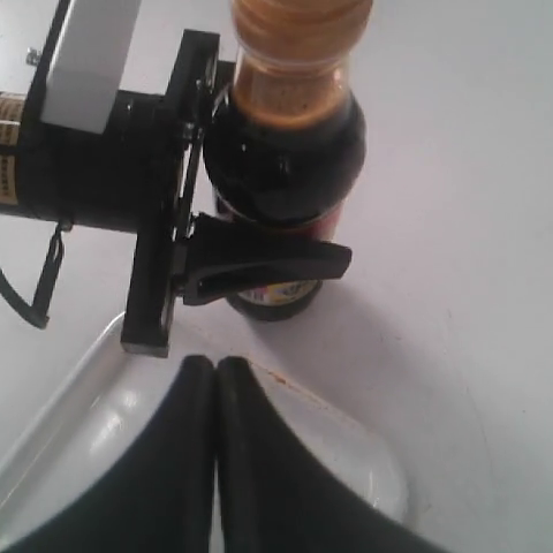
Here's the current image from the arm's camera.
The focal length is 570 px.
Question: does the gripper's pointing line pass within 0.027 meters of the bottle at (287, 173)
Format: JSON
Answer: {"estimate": false}

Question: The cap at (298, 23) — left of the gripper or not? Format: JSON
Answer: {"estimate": false}

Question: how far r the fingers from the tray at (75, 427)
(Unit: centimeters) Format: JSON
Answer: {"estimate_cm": 23.8}

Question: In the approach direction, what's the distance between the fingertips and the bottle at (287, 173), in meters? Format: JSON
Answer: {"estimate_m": 0.104}

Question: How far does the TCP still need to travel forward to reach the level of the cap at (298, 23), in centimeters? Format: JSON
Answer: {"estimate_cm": 6.5}

